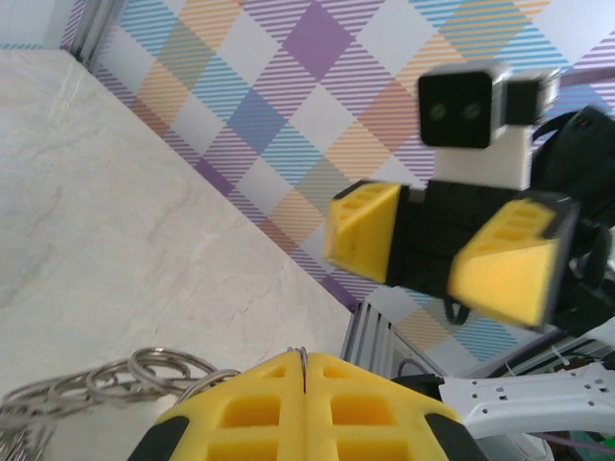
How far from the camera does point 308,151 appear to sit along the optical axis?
0.691 meters

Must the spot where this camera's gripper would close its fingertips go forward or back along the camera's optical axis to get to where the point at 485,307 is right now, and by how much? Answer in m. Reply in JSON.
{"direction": "forward", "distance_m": 0.044}

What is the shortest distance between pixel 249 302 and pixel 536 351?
1.634 ft

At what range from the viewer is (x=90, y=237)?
45.3cm

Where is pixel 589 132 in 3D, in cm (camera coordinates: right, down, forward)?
(17.5, -6.1, 22.8)

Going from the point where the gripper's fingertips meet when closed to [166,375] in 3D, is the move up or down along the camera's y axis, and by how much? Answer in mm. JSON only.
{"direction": "down", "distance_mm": 120}

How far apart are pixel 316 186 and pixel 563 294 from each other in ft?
1.629

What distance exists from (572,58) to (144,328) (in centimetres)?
67.4

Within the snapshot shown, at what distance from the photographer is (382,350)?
0.702 m

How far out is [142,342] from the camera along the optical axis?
413mm

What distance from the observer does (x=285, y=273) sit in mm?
664

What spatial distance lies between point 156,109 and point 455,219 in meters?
0.692

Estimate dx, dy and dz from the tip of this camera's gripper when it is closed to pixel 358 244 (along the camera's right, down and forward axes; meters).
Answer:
(0.027, -0.029, 0.092)

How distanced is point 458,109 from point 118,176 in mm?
498

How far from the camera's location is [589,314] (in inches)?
10.40

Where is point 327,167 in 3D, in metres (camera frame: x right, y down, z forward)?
(0.046, -0.118, 0.695)

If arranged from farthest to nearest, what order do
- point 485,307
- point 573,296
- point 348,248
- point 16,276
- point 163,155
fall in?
1. point 163,155
2. point 16,276
3. point 573,296
4. point 348,248
5. point 485,307

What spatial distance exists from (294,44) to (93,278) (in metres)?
0.472

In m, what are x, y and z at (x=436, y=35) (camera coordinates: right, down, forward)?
(0.203, -0.297, 0.564)

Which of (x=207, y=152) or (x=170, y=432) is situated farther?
(x=207, y=152)

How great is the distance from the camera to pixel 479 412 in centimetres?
40.2

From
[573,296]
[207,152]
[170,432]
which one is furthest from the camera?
[207,152]

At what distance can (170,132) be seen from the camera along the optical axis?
2.471 feet

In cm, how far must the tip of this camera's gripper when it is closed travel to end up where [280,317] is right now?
50.0

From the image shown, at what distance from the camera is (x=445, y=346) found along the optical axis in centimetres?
77.1

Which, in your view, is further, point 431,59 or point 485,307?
point 431,59

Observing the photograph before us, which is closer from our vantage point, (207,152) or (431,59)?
(431,59)
